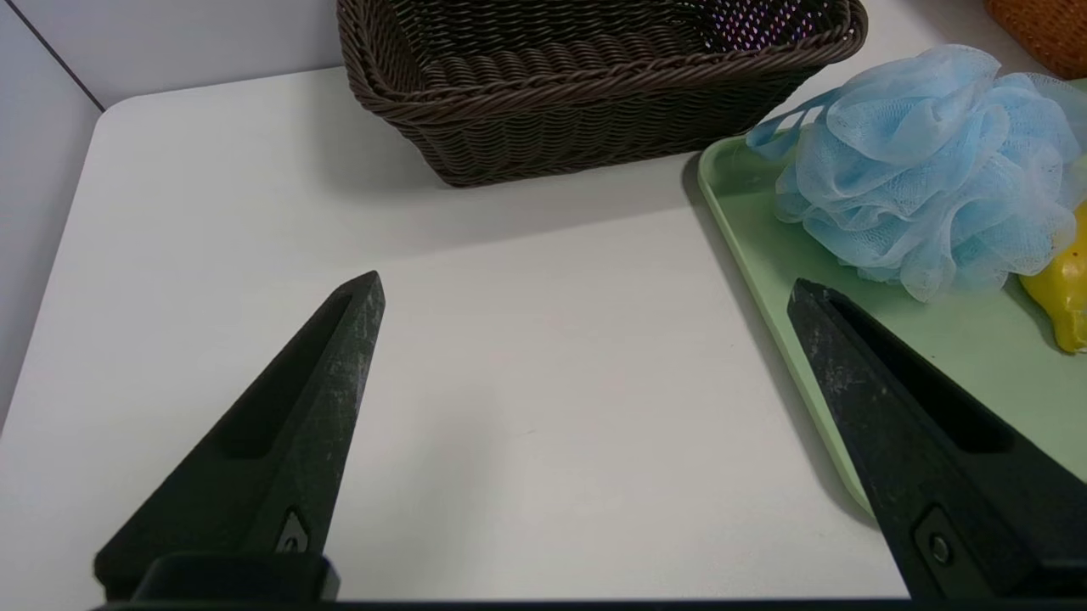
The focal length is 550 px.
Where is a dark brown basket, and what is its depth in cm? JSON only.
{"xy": [594, 85], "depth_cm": 28.3}
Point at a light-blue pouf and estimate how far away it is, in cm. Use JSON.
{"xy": [926, 161], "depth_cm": 25.9}
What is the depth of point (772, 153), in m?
0.348
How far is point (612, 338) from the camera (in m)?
0.318
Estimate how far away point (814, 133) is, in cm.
29.6
